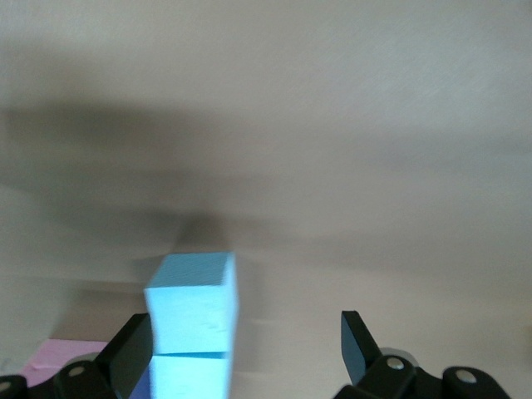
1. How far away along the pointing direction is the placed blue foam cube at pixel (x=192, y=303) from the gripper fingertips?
Around 3.0 inches
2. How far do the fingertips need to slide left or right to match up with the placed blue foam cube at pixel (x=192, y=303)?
Left 1.8 inches
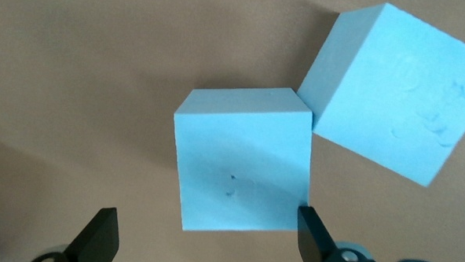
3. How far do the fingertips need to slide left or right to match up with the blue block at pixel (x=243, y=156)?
Right 0.7 inches
